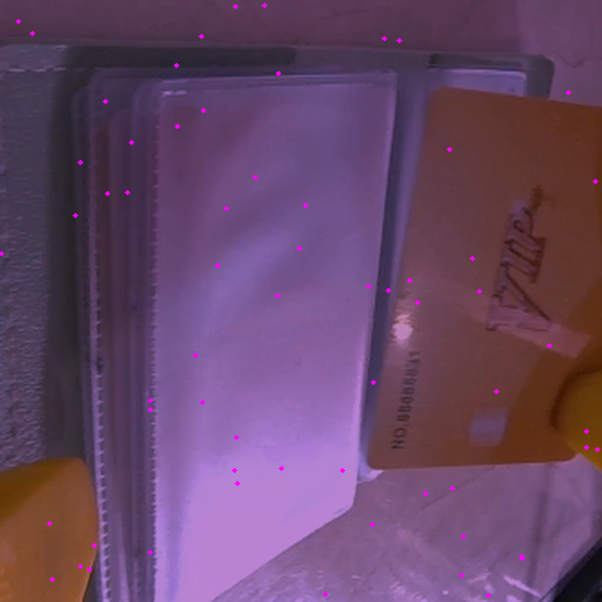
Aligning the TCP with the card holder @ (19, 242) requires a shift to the left.
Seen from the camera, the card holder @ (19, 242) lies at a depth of 9.3 centimetres.
